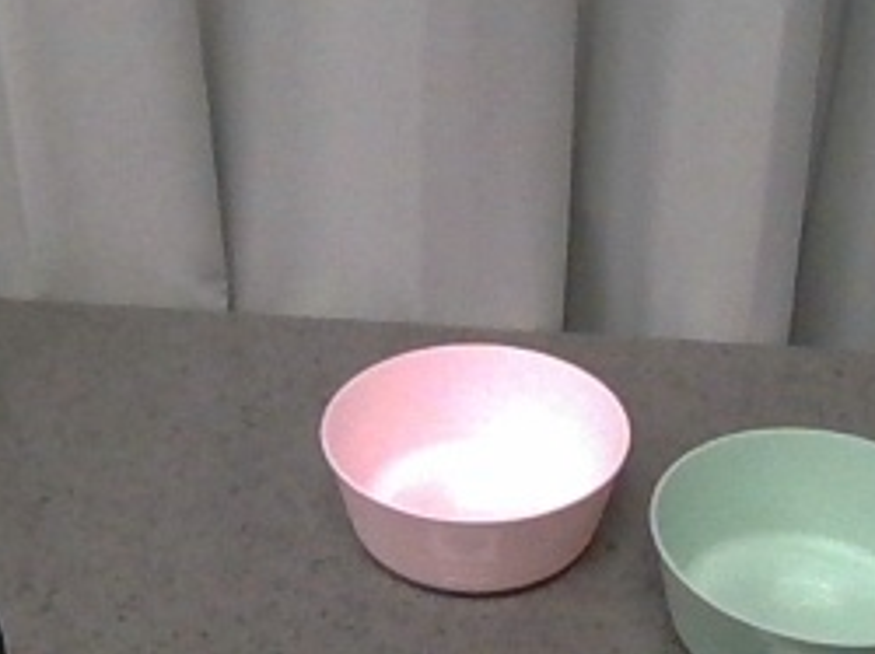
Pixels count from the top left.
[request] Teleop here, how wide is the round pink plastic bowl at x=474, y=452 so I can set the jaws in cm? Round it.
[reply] 11 cm or so.
